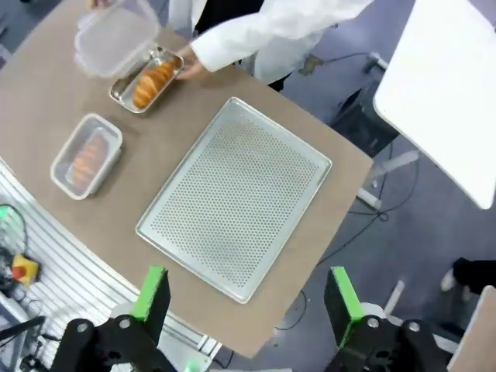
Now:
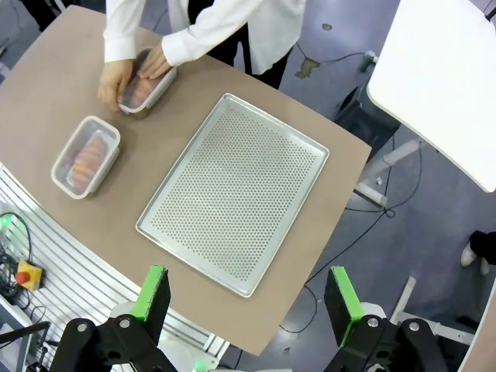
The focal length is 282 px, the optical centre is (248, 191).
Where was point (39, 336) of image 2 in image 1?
[34, 330]
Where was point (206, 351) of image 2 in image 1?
[200, 350]
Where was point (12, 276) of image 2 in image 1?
[8, 268]
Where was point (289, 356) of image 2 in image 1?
[277, 352]
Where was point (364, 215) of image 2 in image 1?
[358, 217]
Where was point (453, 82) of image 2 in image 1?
[458, 96]
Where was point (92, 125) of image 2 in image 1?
[93, 122]
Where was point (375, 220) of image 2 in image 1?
[368, 223]
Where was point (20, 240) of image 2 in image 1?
[16, 233]
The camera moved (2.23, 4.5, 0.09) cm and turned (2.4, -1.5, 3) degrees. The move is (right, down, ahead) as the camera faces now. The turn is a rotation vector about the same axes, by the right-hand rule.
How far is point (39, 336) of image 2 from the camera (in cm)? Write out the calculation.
In image 1: (34, 330)
Lens distortion: too large to triangulate
Estimated depth ≈ 63.9 cm
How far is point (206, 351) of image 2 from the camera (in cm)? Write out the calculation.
In image 1: (200, 350)
Lens distortion: too large to triangulate
Estimated depth ≈ 69.7 cm
